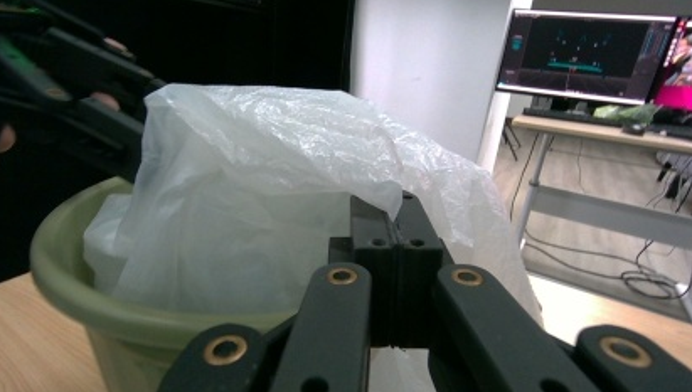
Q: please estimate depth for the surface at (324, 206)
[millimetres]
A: 120 mm.
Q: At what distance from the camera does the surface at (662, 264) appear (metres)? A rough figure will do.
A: 1.86 m.
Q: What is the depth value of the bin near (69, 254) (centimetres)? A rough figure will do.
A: 18 cm.
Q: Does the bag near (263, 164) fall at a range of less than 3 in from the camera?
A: No.
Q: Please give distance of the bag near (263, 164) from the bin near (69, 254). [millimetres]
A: 128 mm.
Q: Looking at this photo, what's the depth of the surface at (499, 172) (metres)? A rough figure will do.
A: 3.19 m.
